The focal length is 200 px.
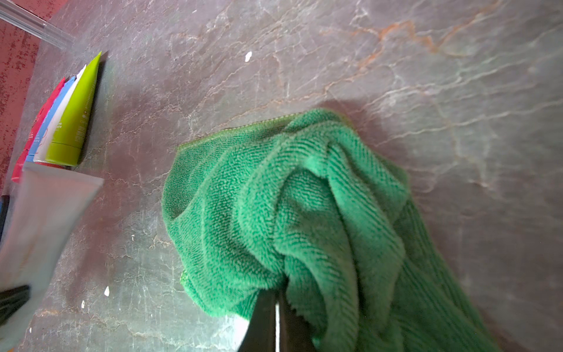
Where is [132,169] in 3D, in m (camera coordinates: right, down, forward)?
(-0.149, -0.003, 0.203)

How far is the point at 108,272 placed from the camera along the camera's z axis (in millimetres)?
194

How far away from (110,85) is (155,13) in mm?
107

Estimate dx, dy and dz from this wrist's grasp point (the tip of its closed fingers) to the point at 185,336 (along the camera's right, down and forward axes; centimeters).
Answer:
(-6.6, 5.7, 4.3)

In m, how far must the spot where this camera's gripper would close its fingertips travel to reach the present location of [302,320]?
0.029

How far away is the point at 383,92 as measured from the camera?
102 millimetres

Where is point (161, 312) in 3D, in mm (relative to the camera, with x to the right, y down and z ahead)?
(-90, 101, 153)

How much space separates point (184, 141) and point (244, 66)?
77 millimetres

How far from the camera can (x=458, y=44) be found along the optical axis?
3.56 inches

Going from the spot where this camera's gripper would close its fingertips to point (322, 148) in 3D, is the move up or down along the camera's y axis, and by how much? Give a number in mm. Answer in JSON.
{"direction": "up", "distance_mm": 60}

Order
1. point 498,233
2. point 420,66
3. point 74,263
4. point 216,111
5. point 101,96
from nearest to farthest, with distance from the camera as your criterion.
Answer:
point 498,233
point 420,66
point 216,111
point 74,263
point 101,96

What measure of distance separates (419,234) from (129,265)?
22.5 cm

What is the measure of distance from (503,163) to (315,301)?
3.51 inches

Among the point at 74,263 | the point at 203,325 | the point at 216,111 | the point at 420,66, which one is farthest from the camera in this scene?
the point at 74,263

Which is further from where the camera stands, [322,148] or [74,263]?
[74,263]

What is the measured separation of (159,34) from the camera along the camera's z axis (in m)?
0.220

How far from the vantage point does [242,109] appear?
5.74 inches

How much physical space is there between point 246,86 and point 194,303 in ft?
0.493

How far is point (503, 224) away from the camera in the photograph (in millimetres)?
75

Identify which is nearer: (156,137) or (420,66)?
(420,66)

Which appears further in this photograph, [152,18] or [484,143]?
[152,18]

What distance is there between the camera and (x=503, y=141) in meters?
0.079

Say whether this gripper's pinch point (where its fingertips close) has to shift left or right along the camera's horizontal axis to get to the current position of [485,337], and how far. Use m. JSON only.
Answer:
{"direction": "right", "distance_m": 0.073}

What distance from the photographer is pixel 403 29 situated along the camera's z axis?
10.2cm

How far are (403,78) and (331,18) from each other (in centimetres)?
5.9

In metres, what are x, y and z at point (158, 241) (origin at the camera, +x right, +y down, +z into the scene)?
(-0.101, 0.054, 0.167)

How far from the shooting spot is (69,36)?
38.4 centimetres
